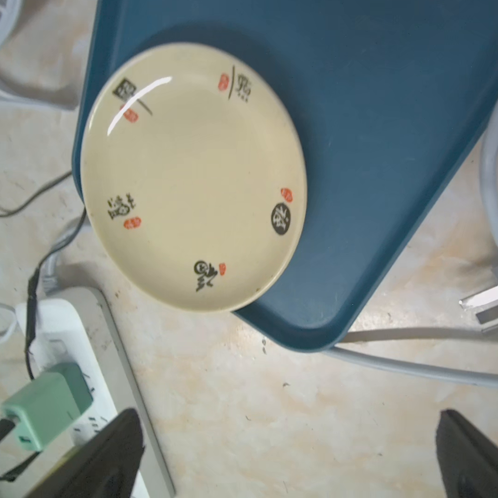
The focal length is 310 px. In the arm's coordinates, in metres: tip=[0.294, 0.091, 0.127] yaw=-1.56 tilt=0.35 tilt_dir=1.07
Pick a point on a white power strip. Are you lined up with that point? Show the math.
White power strip: pixel (61, 321)
Where the gripper would land: (345, 267)
Offset right in the image ≈ -0.222 m
Offset up in the image ≈ -0.065 m
Image right, in the arm's axes = (cos(yaw), sin(yaw)) = (cos(-1.56), sin(-1.56)) = (0.011, -1.000)
Image up, in the arm's axes = (-sin(yaw), cos(yaw)) = (1.000, 0.011)
Move = offset right · image right + offset up · image up = -0.222 · (0.011, -1.000) + (-0.065) · (1.000, 0.011) = (-0.067, 0.221) m
New position = tip + move = (0.294, 0.091) + (-0.067, 0.221) = (0.227, 0.312) m
Distance to move = √((-0.067)² + 0.221²) = 0.231 m
Lined up (within 0.02 m)? 0.231 ≥ 0.02, so no
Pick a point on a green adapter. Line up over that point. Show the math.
Green adapter: pixel (48, 403)
Where the gripper would land: (345, 267)
Offset right in the image ≈ -0.210 m
Offset up in the image ≈ -0.111 m
Image right, in the arm's axes = (cos(yaw), sin(yaw)) = (cos(-1.56), sin(-1.56)) = (0.011, -1.000)
Image up, in the arm's axes = (-sin(yaw), cos(yaw)) = (1.000, 0.011)
Move = offset right · image right + offset up · image up = -0.210 · (0.011, -1.000) + (-0.111) · (1.000, 0.011) = (-0.113, 0.209) m
New position = tip + move = (0.294, 0.091) + (-0.113, 0.209) = (0.181, 0.300) m
Distance to move = √((-0.113)² + 0.209²) = 0.238 m
Lined up before moving (within 0.02 m)? 0.238 ≥ 0.02, so no
